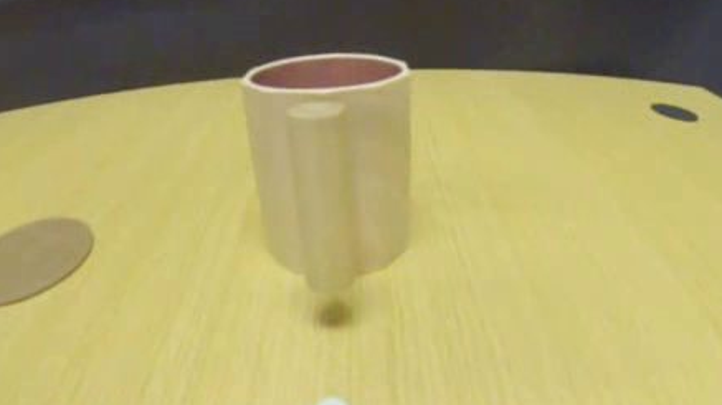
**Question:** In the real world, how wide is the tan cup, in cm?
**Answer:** Roughly 6.8 centimeters.

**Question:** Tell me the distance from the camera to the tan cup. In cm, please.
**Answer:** Roughly 18.4 centimeters.

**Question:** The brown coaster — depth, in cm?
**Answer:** Roughly 27.2 centimeters.

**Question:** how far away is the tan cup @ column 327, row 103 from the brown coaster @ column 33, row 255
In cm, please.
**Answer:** Roughly 20.5 centimeters.

